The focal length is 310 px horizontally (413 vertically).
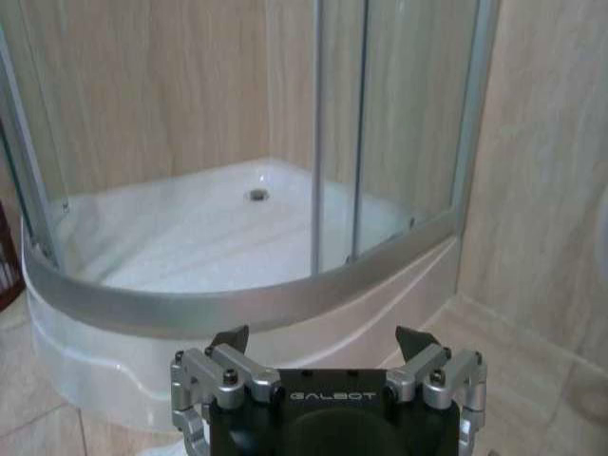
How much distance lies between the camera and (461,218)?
793mm

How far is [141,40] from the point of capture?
0.981 metres

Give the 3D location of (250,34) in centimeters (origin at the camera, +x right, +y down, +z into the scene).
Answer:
(-24.4, -58.8, 120.2)

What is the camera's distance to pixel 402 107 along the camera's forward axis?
811 mm

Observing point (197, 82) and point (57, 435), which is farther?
point (197, 82)

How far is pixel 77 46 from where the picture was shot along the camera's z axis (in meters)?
0.882

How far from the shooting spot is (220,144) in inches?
48.46

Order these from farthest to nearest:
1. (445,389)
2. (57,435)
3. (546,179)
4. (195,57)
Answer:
(195,57) → (546,179) → (57,435) → (445,389)

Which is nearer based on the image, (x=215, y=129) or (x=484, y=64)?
(x=484, y=64)

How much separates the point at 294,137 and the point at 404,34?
507mm

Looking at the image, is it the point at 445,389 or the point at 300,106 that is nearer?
the point at 445,389

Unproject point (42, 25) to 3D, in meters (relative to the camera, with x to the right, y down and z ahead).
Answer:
(-0.731, -0.425, 0.823)

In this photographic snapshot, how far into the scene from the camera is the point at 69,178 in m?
0.934

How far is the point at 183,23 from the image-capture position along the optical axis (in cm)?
104.9

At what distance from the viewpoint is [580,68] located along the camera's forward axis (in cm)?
58.1

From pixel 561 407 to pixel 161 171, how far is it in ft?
4.061

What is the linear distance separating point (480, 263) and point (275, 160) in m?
0.826

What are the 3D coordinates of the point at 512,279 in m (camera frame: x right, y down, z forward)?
(0.472, 0.079, 0.735)

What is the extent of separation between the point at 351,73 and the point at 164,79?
827 millimetres

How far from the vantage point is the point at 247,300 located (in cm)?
50.7

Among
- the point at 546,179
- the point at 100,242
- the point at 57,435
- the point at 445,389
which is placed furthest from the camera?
the point at 100,242

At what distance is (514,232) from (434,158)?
0.219 meters

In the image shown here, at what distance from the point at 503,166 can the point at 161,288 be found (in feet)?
2.661
